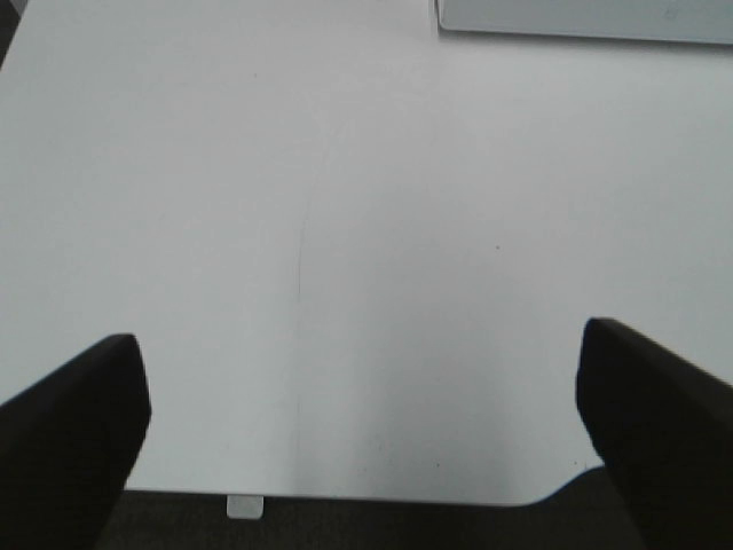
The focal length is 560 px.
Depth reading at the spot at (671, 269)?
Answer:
386 mm
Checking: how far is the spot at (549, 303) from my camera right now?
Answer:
373 mm
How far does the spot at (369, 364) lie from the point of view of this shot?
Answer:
351 mm
